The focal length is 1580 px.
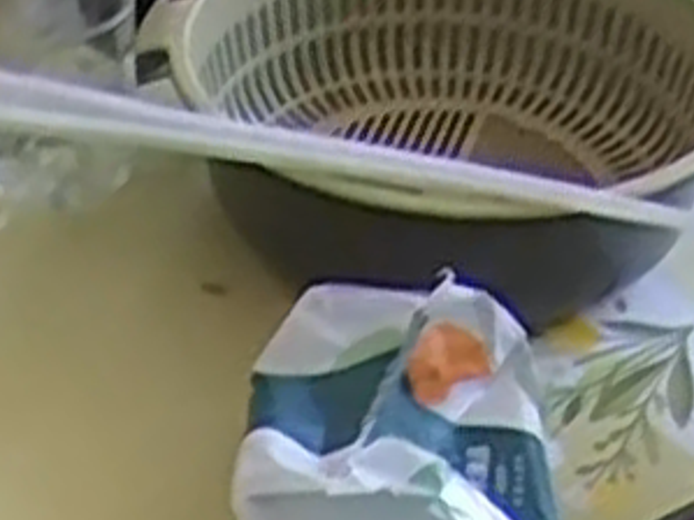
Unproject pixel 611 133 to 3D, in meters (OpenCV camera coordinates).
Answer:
(0.118, -0.056, 0.709)

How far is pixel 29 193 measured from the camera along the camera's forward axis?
0.646 m

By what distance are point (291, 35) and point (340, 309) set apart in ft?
0.634

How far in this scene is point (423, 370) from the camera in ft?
1.714

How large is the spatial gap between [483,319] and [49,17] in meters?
0.274

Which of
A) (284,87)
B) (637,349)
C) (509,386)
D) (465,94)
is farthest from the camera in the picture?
(465,94)

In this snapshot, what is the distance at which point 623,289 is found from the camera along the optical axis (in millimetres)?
619

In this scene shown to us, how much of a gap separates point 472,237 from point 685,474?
0.375 ft

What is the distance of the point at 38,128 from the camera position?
1.889 feet

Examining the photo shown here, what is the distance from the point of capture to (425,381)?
522 millimetres

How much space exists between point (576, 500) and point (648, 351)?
8.0cm

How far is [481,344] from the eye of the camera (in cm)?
52.8

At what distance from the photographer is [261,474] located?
44.9 cm

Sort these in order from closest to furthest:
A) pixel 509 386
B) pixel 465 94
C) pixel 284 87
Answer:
1. pixel 509 386
2. pixel 284 87
3. pixel 465 94

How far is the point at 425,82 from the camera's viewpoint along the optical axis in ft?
2.481

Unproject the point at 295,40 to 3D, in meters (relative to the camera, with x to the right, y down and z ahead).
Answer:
(-0.022, -0.094, 0.685)

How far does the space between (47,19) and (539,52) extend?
0.726 ft

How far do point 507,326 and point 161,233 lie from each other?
17.5 cm

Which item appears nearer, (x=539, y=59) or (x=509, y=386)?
(x=509, y=386)

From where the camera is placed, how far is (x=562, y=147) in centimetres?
70.4

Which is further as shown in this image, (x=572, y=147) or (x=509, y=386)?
(x=572, y=147)

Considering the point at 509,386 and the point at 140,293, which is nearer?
the point at 509,386

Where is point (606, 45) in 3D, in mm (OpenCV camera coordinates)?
(114, -94, 700)
